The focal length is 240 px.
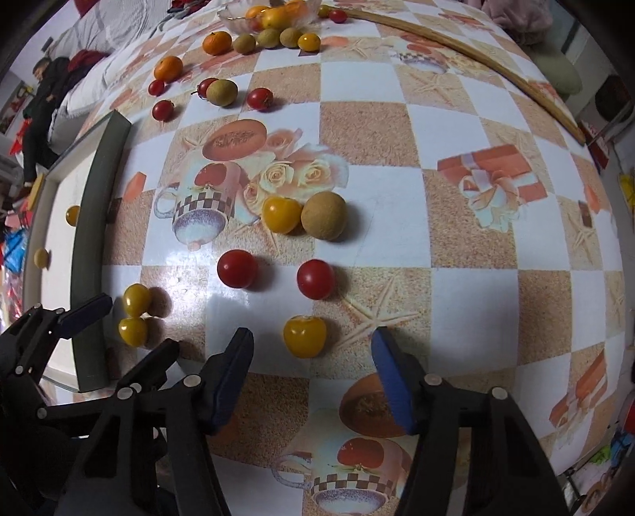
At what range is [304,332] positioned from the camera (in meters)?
0.111

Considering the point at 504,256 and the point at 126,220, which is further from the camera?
the point at 126,220

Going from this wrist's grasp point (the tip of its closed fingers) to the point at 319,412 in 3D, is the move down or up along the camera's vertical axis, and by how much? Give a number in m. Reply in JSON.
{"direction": "down", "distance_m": 0.041}

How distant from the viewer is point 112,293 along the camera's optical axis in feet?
0.501

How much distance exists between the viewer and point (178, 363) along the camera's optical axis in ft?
0.444

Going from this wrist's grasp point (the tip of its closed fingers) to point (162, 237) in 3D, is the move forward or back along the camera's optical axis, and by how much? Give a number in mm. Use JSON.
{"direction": "forward", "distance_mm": 23}

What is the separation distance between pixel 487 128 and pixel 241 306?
0.224 m

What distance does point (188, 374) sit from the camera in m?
0.133

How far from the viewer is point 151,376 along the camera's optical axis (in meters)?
0.103

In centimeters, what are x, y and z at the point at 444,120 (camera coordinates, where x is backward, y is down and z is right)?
(-13.7, -11.3, 9.9)

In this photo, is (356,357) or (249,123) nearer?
(356,357)

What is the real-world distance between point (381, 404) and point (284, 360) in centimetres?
5.9

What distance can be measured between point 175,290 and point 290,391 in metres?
0.097

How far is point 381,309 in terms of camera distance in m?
0.124

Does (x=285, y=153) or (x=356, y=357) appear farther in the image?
(x=285, y=153)

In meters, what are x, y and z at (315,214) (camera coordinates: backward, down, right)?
(-0.117, -0.028, 0.002)

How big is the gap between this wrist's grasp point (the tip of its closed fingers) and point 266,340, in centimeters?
2.6

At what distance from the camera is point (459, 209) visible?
12.6cm

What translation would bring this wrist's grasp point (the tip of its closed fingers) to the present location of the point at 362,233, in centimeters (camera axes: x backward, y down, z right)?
(-0.3, -5.7, 2.7)

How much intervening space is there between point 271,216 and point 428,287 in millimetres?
92

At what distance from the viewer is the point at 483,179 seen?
126 millimetres

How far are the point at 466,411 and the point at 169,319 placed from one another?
16.8 cm

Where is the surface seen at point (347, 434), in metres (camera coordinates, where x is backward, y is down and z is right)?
(-0.113, 0.091, 0.020)

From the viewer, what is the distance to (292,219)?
0.407 feet

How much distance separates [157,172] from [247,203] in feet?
0.333
